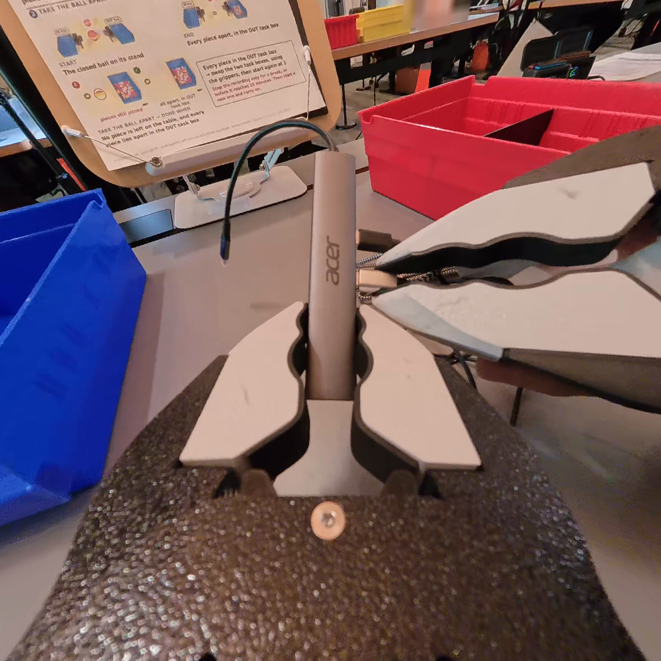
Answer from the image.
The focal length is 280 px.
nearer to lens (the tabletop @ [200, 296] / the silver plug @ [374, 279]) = the silver plug
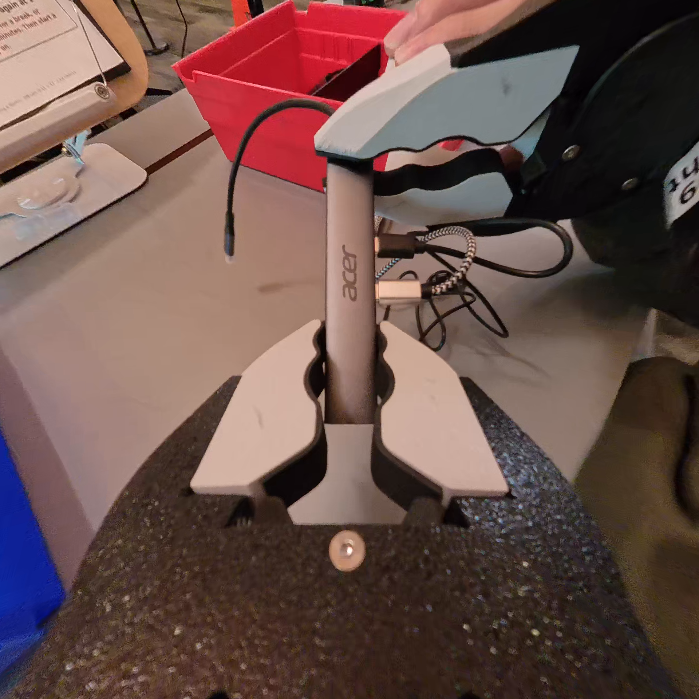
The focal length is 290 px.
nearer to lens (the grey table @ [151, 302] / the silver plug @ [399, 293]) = the silver plug
